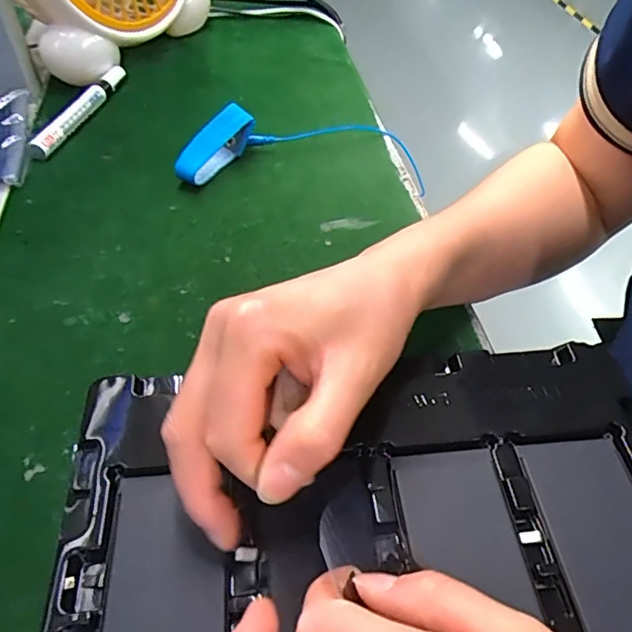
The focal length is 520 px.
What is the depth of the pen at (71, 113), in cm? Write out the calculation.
Edge pixels: (30, 157), (123, 67)
Physical span across the view ≈ 11.0 cm
Span in pixels = √((123 − 30)² + (157 − 67)²) = 129 px
Distance from the camera = focal length × physical span ÷ span in pixels = 520 × 11.0 ÷ 129 = 44.3 cm
